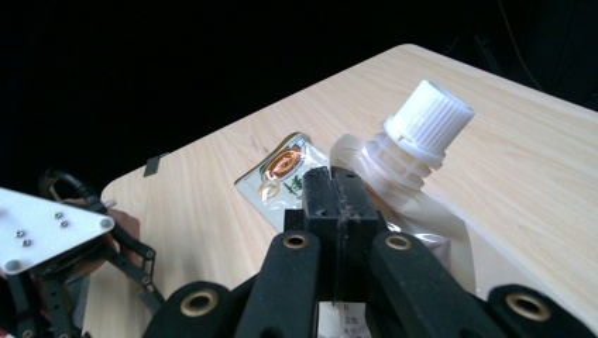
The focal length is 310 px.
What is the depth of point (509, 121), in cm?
36.7
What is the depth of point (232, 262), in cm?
32.6
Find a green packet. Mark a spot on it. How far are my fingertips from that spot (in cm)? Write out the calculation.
Where the fingertips would meet: at (322, 187), depth ≈ 11.2 cm
Green packet: at (271, 185), depth ≈ 38.4 cm
Ahead = object depth - fingertip depth = 38.4 - 11.2 = 27.2 cm
Right of the fingertips ≈ -4.3 cm
Down from the fingertips ≈ 1.4 cm
Total distance = sqrt(ahead^2 + right^2 + down^2) = sqrt(27.2^2 + (-4.3)^2 + 1.4^2) = 27.6 cm
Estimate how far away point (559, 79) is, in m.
1.12
